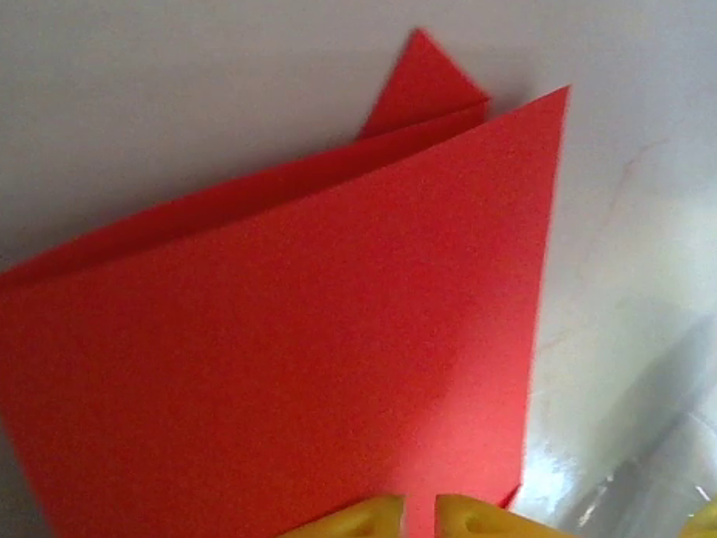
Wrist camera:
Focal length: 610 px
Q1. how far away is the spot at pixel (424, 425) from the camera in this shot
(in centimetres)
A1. about 10.9 cm

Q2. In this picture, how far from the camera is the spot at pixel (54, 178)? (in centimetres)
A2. about 6.4 cm

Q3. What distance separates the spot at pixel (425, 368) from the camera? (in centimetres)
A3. about 10.4 cm

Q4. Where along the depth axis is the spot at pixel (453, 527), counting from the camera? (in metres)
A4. about 0.076 m

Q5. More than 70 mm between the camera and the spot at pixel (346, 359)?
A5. yes

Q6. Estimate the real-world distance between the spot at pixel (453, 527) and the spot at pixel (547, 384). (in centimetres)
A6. about 8.0 cm

